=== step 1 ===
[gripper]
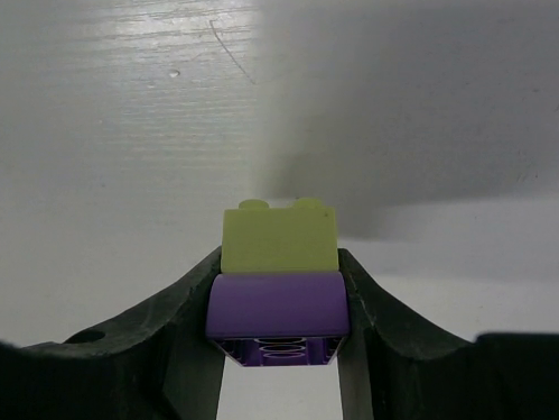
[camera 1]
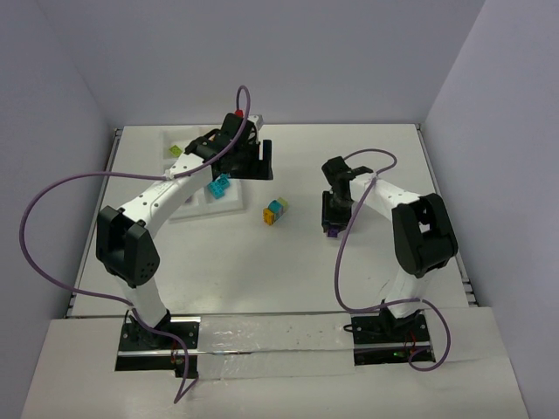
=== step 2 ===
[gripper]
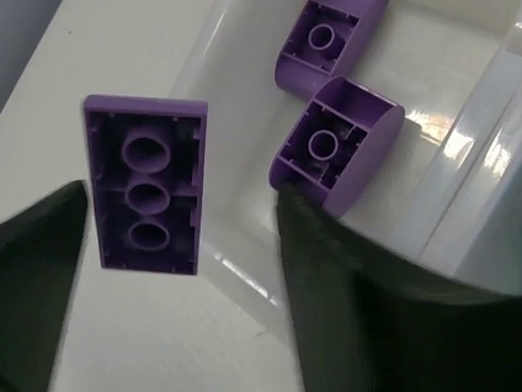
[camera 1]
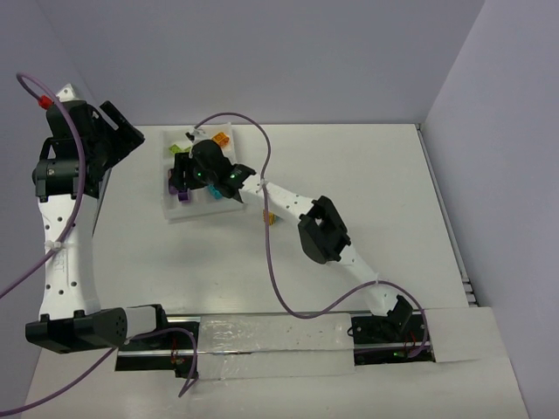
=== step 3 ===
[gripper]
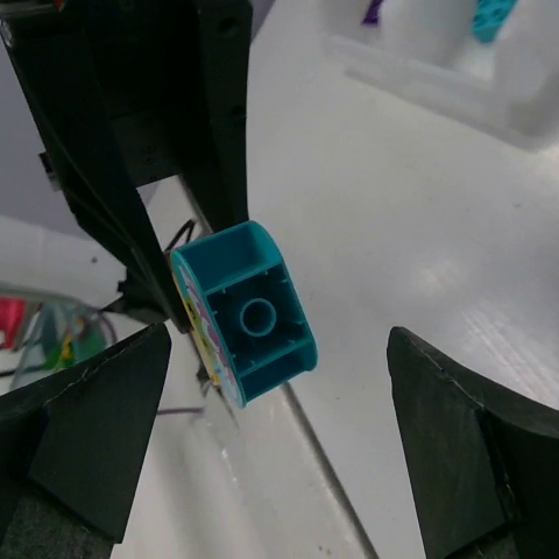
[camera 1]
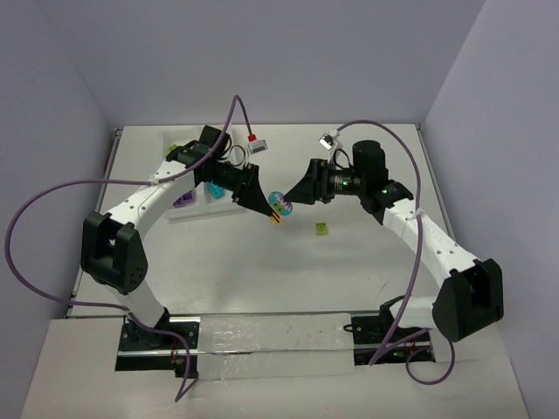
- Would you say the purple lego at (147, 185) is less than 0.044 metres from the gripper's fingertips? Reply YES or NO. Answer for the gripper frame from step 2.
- YES.
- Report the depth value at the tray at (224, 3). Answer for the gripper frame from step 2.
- 0.205 metres from the camera.
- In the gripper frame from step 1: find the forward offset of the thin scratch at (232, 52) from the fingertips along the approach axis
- About 0.033 metres, forward only.
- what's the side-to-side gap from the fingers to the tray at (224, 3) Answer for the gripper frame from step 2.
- Approximately 0.017 metres to the right.
